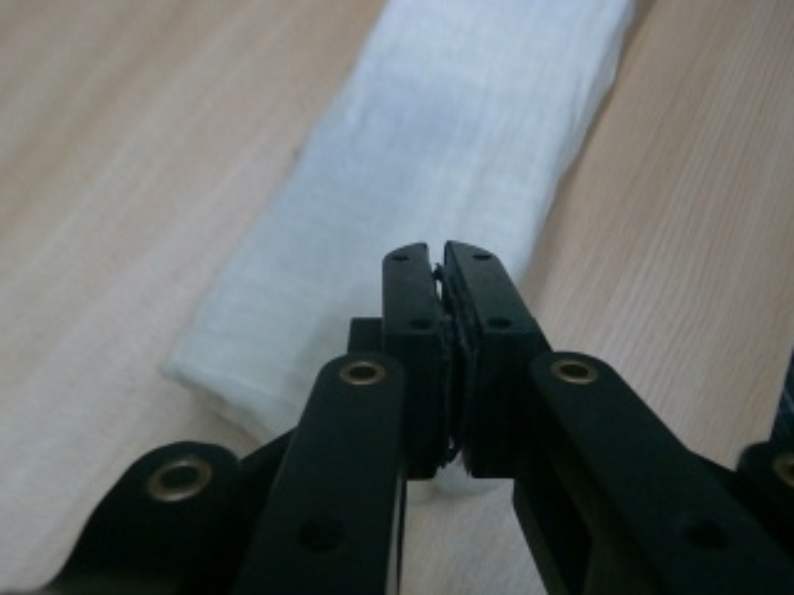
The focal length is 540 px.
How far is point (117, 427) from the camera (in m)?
0.13
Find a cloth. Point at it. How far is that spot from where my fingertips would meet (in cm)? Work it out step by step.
Where the fingertips would meet: at (445, 307), depth ≈ 11.2 cm
Cloth: at (418, 202), depth ≈ 16.4 cm
Forward = object depth - fingertip depth = 16.4 - 11.2 = 5.2 cm
Right of the fingertips ≈ -0.4 cm
Down from the fingertips ≈ -3.1 cm
Straight-line distance = √(forward² + right² + down²) = √(5.2² + (-0.4)² + (-3.1)²) = 6.1 cm
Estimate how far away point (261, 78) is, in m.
0.18
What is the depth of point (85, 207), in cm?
15.3
